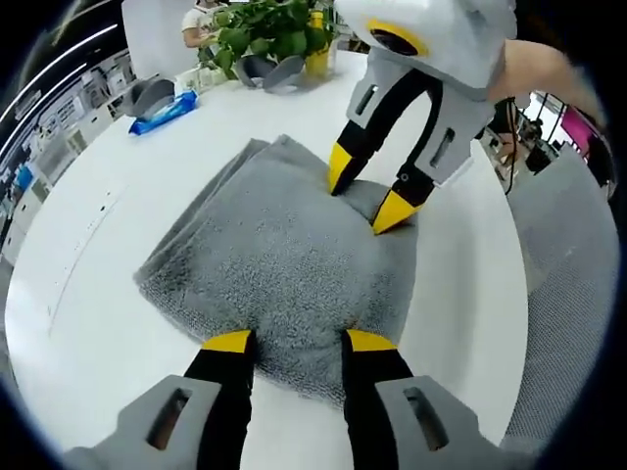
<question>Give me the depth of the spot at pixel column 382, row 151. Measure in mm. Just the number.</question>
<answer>246</answer>
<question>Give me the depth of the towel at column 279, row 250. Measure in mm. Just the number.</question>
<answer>138</answer>
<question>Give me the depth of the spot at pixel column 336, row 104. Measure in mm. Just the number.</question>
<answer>331</answer>
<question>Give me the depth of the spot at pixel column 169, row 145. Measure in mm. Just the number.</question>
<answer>267</answer>
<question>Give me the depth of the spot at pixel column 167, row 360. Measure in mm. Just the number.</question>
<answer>110</answer>
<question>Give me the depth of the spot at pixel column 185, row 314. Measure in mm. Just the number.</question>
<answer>108</answer>
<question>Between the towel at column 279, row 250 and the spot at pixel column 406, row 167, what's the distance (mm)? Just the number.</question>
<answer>100</answer>
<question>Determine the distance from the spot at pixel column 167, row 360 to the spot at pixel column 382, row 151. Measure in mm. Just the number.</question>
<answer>324</answer>
